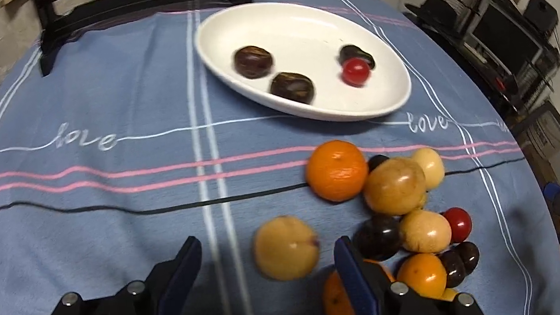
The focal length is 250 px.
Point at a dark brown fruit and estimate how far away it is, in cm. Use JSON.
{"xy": [252, 62], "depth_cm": 22.2}
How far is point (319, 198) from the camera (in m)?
0.183
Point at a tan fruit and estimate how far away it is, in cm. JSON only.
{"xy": [286, 244], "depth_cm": 13.9}
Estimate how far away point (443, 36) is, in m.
0.762
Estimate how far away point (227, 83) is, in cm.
20.0
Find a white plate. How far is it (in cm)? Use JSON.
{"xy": [303, 38], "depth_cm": 30.1}
